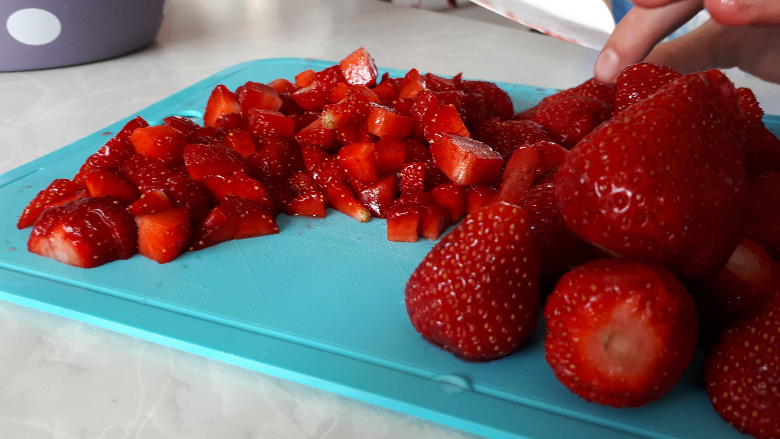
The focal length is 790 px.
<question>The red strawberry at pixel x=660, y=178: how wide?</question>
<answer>0.038 meters</answer>
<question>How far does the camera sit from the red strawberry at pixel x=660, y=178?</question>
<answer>0.162 meters</answer>
